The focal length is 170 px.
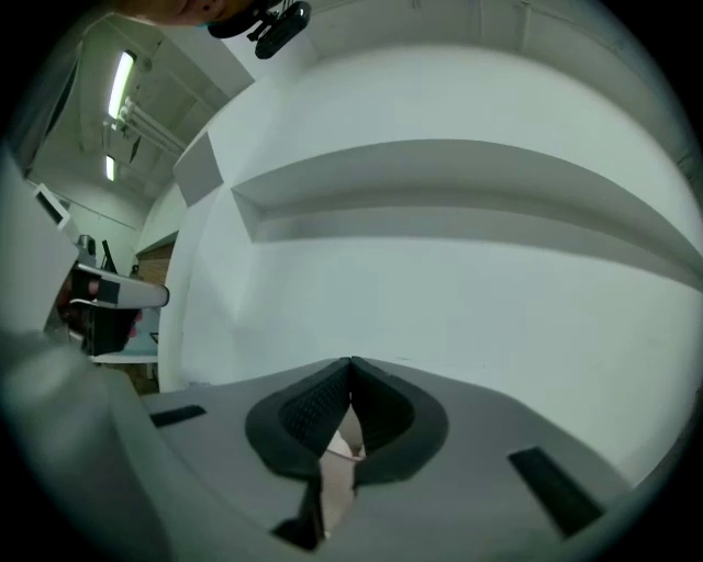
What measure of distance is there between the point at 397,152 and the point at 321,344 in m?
0.486

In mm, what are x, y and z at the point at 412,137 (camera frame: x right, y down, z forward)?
(121, -282, 259)

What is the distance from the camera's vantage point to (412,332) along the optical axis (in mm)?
341

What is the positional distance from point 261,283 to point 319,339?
0.282 metres

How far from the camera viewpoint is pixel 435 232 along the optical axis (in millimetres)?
369

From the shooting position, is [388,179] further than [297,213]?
No

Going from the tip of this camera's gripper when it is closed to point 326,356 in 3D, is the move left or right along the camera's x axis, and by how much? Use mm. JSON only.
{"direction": "left", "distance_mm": 55}

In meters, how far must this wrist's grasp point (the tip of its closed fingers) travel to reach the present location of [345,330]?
0.294

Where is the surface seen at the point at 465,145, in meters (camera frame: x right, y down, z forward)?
(0.227, -0.268, 0.238)

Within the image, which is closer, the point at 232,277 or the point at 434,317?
the point at 434,317

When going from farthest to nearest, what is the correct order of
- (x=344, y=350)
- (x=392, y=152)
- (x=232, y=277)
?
(x=232, y=277), (x=344, y=350), (x=392, y=152)

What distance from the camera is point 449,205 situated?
368 mm

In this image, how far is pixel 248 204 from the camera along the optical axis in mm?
543

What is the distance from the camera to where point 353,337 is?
1.252 feet

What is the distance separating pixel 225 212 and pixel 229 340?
1.481 feet

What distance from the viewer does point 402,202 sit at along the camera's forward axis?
1.348ft

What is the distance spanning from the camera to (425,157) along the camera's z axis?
29.7cm

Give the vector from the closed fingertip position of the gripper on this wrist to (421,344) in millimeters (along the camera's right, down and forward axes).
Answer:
(158, 87, 223)

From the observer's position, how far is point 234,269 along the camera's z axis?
0.520m

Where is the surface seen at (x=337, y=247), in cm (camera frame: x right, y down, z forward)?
(-3.7, -8.8, 44.8)

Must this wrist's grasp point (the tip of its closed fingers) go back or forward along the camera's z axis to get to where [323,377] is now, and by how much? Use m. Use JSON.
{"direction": "back", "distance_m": 0.024}

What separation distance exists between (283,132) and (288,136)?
6.0 cm

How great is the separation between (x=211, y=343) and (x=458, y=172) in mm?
861

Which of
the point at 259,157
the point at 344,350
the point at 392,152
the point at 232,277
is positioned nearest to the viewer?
the point at 392,152

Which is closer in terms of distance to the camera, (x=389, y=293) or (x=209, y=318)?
(x=389, y=293)

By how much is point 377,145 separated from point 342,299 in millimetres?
361

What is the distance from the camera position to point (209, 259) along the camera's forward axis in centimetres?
43.0
